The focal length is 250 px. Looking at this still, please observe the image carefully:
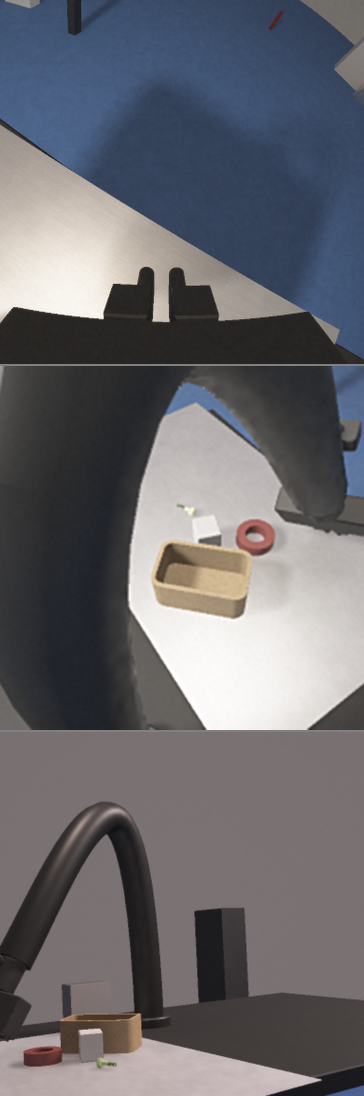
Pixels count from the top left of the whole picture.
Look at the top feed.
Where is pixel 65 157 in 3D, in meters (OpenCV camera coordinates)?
(-0.471, -0.110, 0.931)

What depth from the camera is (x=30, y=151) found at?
15.6cm

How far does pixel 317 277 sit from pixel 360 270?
0.446 meters

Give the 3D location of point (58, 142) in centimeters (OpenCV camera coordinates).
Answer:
(-51.6, -17.8, 94.5)

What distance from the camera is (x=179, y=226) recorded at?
961mm

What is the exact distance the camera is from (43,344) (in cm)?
5.8

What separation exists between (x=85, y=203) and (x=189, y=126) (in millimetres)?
1050

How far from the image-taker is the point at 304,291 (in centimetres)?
101.9

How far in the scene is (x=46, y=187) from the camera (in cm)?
15.0

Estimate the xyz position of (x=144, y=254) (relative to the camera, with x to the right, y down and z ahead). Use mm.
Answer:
(-24, 47, 153)

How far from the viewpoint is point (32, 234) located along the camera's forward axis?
0.446 feet

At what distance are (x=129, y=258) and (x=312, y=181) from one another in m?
1.382

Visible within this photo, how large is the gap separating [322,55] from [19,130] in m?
2.706

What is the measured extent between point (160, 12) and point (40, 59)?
926 mm

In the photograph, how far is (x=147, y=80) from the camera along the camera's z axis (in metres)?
1.204

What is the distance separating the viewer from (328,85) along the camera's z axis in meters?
1.836

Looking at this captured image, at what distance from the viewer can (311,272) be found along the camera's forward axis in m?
1.068
